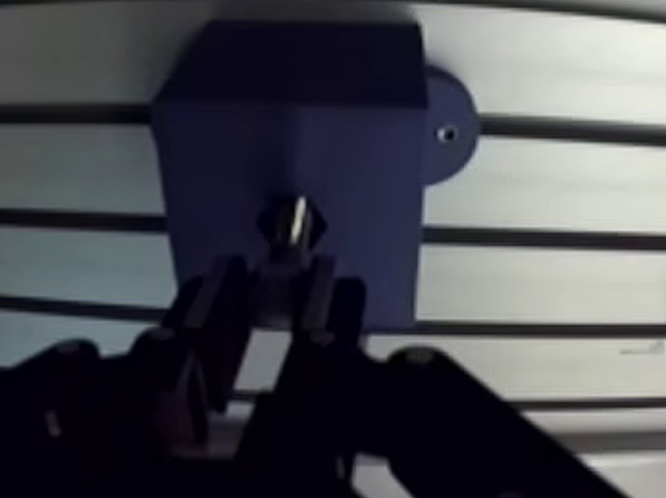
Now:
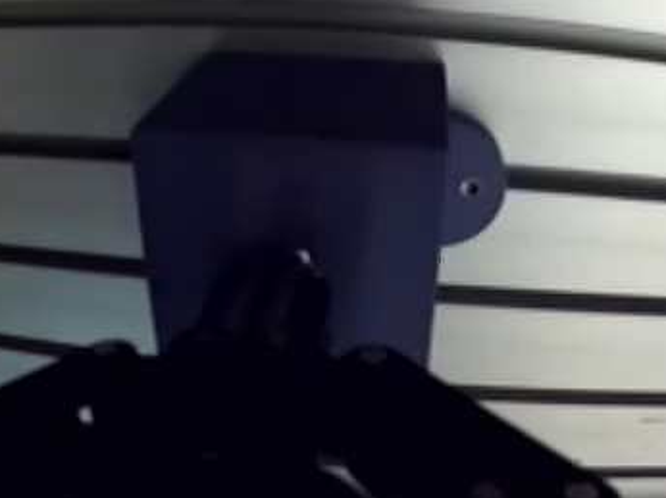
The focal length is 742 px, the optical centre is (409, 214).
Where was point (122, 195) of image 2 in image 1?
[140, 157]
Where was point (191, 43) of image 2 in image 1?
[191, 14]
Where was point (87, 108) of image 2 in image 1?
[103, 76]
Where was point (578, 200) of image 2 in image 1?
[555, 145]
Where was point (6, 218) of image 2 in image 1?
[24, 183]
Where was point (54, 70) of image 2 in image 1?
[72, 42]
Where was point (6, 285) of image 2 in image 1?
[23, 248]
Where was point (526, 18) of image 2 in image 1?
out of view
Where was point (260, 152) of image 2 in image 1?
[278, 103]
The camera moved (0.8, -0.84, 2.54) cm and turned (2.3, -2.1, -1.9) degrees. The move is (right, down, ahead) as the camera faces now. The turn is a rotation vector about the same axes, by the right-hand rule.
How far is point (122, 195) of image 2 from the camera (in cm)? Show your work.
In image 1: (140, 157)
Lens distortion: too large to triangulate
Estimated depth ≈ 25.3 cm
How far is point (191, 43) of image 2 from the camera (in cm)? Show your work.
In image 1: (191, 14)
Lens distortion: too large to triangulate
Estimated depth ≈ 22.3 cm
